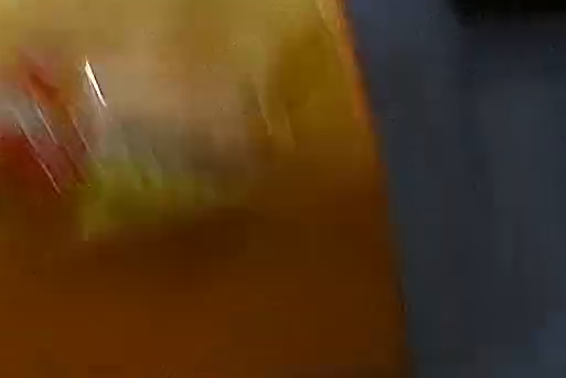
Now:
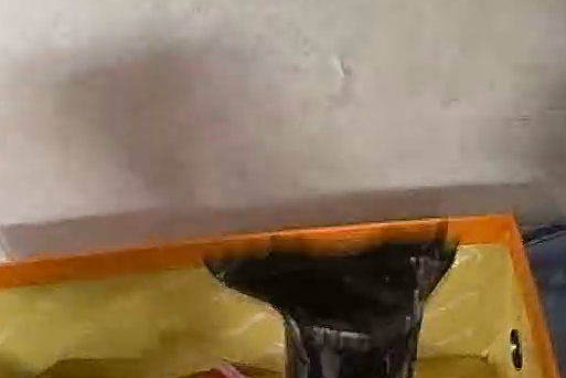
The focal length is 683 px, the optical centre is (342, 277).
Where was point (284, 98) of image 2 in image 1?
out of view
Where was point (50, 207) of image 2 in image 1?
out of view
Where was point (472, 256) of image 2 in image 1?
out of view
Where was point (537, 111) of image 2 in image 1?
out of view
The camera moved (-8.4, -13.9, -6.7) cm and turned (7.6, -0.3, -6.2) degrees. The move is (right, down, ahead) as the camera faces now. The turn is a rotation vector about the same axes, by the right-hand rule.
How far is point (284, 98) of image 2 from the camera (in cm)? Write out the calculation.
Match in image 1: out of view, so can't triangulate
Depth ≈ 32.6 cm
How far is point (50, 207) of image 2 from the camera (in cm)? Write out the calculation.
Match in image 1: out of view, so can't triangulate
Depth ≈ 38.4 cm
